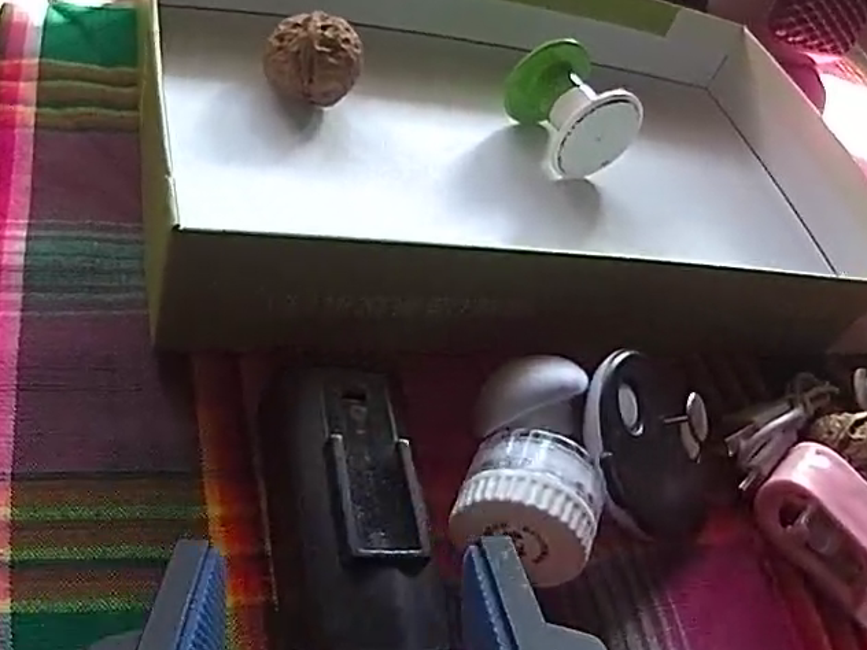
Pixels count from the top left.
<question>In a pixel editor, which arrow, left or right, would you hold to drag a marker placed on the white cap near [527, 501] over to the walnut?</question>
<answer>left</answer>
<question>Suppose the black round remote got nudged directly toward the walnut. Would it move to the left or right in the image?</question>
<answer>left</answer>
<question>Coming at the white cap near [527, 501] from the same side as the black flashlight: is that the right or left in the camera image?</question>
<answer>left</answer>
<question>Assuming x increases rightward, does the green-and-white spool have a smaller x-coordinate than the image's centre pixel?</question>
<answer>no</answer>
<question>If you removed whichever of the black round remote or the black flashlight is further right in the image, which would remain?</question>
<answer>the black flashlight</answer>
